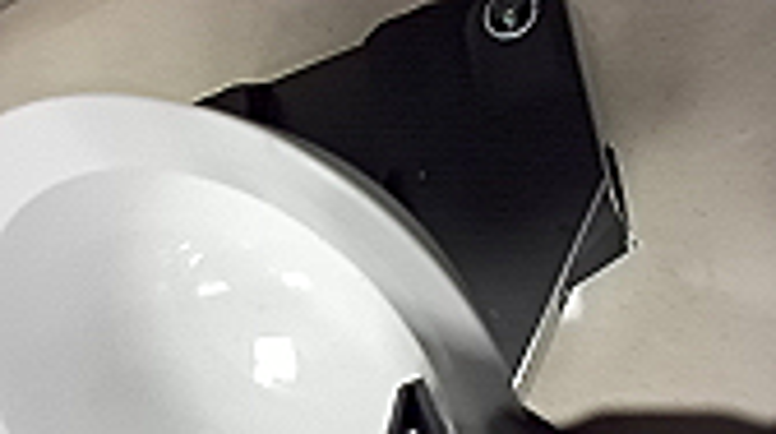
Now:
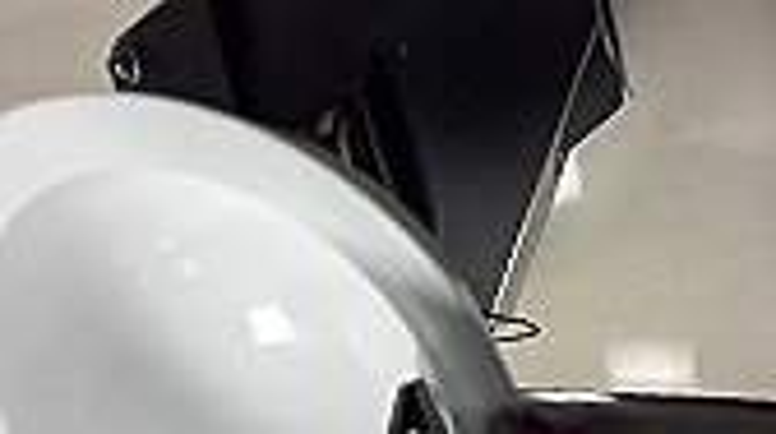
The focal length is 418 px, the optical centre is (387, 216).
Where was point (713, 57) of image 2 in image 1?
[714, 213]
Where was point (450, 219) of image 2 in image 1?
hidden
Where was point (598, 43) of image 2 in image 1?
[605, 198]
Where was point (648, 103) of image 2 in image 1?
[652, 248]
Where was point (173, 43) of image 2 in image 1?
hidden
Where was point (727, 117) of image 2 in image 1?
[729, 272]
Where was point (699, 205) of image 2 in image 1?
[703, 357]
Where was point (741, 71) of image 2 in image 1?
[741, 230]
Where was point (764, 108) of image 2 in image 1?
[765, 269]
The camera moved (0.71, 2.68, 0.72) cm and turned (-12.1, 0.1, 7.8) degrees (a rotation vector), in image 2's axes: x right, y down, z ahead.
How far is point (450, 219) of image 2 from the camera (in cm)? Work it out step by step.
In image 1: hidden, so can't triangulate
Depth ≈ 43.0 cm
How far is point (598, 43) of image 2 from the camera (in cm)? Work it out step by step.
In image 1: (605, 198)
Lens distortion: small
Corrected for the turn = (605, 198) rotated by (12.1, -0.1, -7.8) degrees = (602, 77)
Disparity in y = 77 − 43 = 34 px
Pixels from centre = 77 − 216 = -139 px
Depth = (focal length × move down − pixels from centre × move ahead) ÷ disparity = (418 × 2.68 − (-139) × 0.72) ÷ 34 = (1120.24 − (-100.08)) ÷ 34 = 1220.32 ÷ 34 = 35.9 cm
